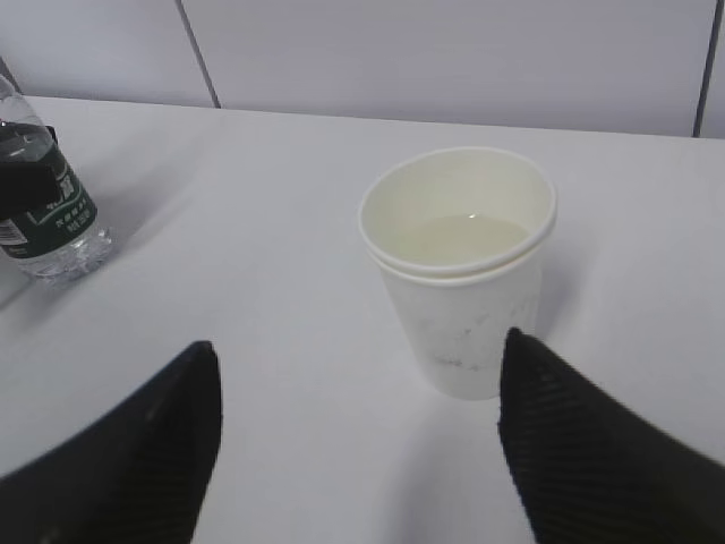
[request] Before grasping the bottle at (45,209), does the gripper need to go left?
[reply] yes
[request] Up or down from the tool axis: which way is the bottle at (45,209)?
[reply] down
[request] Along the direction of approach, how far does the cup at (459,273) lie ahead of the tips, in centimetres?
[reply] around 6.4cm
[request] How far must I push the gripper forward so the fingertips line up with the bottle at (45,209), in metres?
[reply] around 0.226m
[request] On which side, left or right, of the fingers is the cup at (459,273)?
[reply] right
